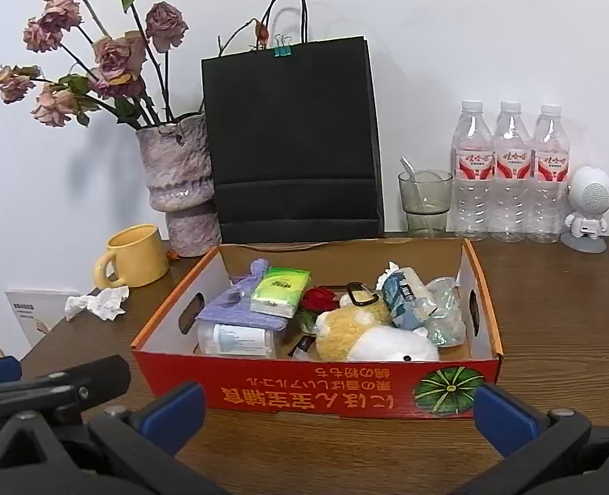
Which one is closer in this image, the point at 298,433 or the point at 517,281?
the point at 298,433

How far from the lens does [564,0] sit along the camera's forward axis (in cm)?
46.2

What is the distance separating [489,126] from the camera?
582mm

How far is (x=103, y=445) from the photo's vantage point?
70 millimetres

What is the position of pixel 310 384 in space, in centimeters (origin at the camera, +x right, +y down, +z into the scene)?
(0.4, 11.1, 32.3)

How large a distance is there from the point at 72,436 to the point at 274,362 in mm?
250

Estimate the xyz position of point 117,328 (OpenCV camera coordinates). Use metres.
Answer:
(-0.266, 0.108, 0.533)

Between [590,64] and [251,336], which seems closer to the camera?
[251,336]

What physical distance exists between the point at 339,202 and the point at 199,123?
0.266m

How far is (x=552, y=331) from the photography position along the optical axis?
15.59 inches

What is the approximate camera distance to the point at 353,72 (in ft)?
1.675

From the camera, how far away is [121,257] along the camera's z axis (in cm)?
61.4

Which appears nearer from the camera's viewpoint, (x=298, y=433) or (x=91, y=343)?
(x=298, y=433)

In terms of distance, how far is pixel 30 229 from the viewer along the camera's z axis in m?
0.975

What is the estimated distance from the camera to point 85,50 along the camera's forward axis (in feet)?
2.344

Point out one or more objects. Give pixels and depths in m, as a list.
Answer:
- brown wooden table [589, 332]: 0.380 m
- red cardboard box [318, 390]: 0.324 m

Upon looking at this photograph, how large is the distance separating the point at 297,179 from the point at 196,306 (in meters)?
0.237

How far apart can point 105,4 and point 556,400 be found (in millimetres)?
965
